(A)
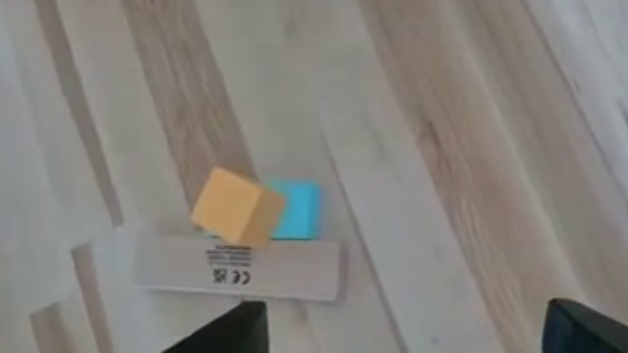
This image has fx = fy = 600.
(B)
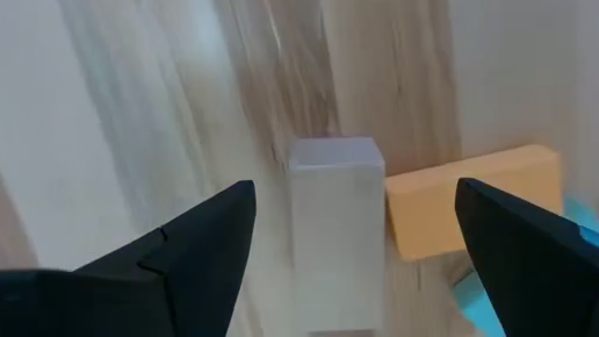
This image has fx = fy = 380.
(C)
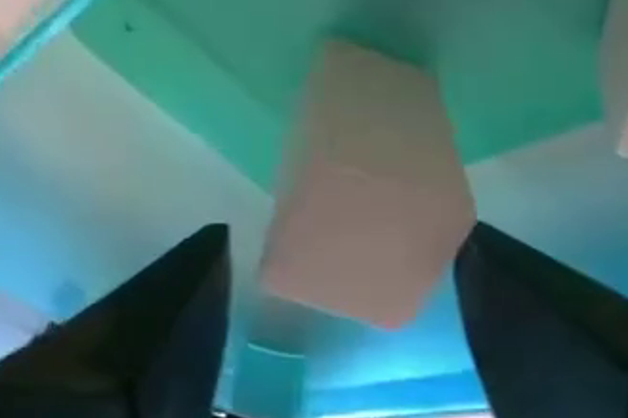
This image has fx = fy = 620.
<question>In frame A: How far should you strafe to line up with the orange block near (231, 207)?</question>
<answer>Approximately 68 millimeters to the left.</answer>
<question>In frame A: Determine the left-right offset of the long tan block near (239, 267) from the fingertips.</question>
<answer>70 millimeters to the left, approximately.</answer>
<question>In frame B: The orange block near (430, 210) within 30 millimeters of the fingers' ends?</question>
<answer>no</answer>
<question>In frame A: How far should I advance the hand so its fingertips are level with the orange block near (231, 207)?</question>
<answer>About 176 millimeters, forward only.</answer>
